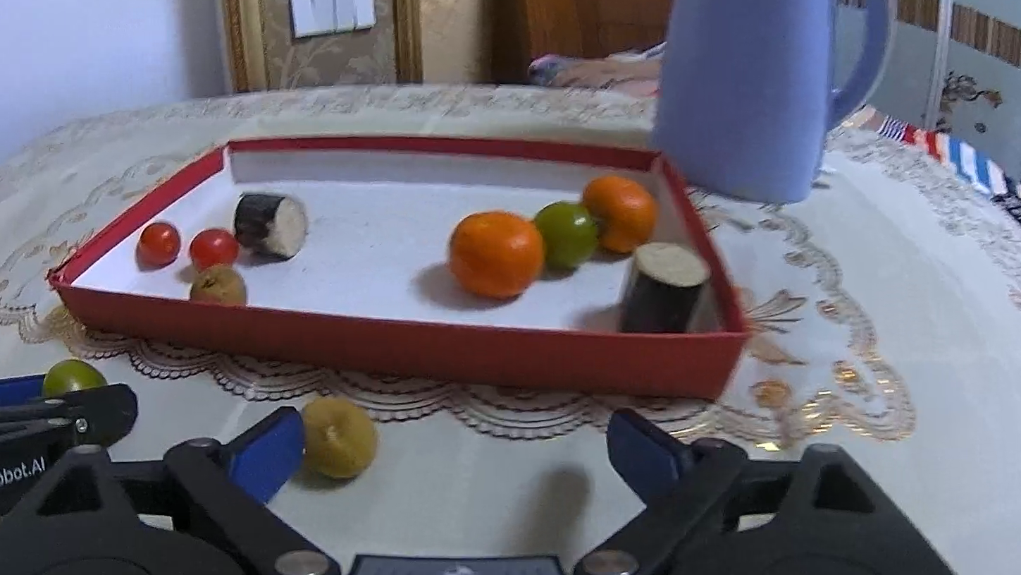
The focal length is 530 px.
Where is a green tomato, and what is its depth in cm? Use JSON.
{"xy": [567, 228], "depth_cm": 25.1}
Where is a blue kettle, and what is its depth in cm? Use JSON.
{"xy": [747, 110], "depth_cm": 32.8}
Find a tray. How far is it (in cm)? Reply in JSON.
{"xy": [367, 298], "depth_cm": 25.3}
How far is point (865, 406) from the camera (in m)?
0.176
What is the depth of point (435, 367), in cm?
19.9
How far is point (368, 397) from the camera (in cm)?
20.0
